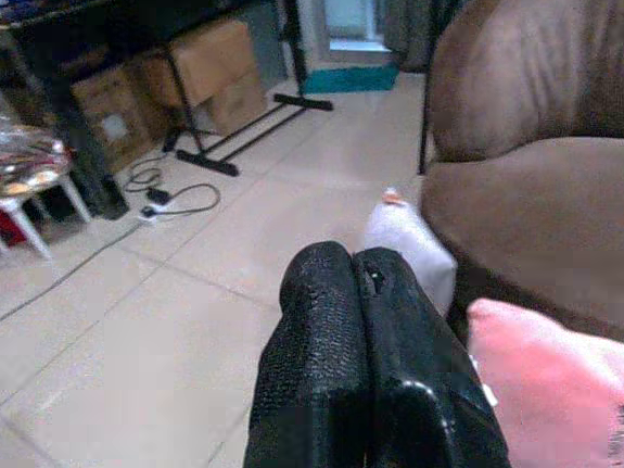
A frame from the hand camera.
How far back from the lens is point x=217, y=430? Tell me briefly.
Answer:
927 millimetres or so.
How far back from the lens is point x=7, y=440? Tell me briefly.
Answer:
985 millimetres or so.
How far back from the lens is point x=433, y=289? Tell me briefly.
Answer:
724 millimetres or so.
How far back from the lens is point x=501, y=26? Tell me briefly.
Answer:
846 millimetres or so.
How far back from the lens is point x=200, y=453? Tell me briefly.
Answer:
894 millimetres or so.
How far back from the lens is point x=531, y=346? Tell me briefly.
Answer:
614 millimetres or so.
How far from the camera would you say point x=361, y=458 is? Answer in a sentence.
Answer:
It's 62 millimetres away.
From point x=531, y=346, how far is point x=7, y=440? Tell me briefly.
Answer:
Approximately 1088 millimetres.
